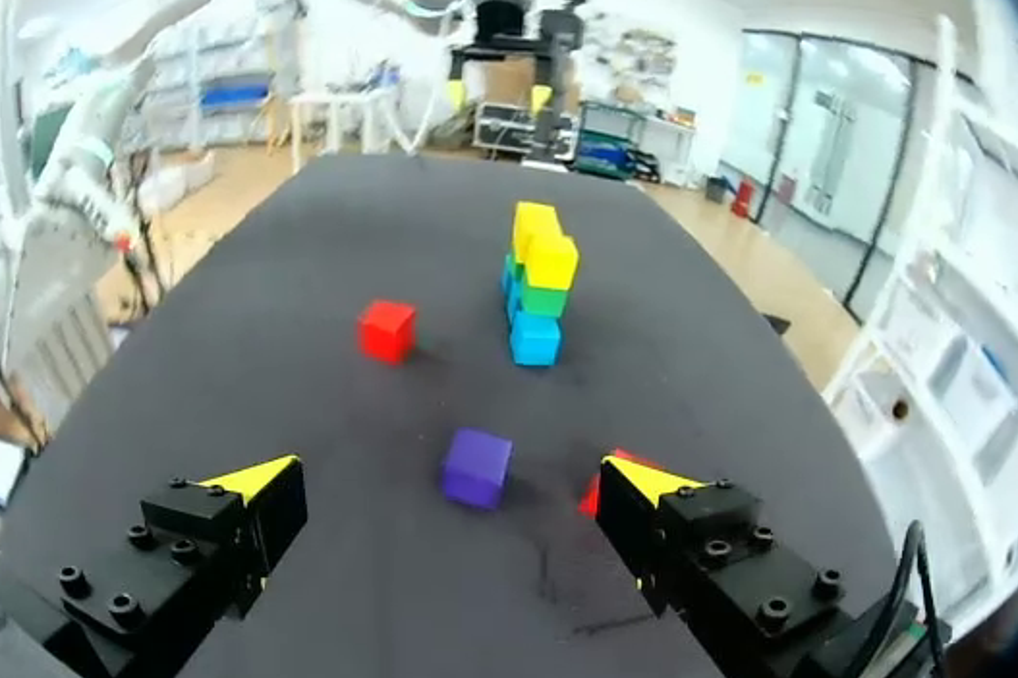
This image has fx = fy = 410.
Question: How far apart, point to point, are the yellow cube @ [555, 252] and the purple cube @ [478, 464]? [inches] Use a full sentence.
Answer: Between the yellow cube @ [555, 252] and the purple cube @ [478, 464], the distance is 6 in.

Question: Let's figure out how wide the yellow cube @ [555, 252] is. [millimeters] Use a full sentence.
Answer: For the yellow cube @ [555, 252], the width is 37 mm.

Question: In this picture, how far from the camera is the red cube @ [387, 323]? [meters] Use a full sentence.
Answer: The red cube @ [387, 323] sits 0.28 m from the camera.

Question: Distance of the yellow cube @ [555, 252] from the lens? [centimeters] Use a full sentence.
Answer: Measured from the camera, the yellow cube @ [555, 252] is 27 cm away.

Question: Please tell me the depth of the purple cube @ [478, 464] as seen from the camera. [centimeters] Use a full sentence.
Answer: The camera sees the purple cube @ [478, 464] at a depth of 19 cm.

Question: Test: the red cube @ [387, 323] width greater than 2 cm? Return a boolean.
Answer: True

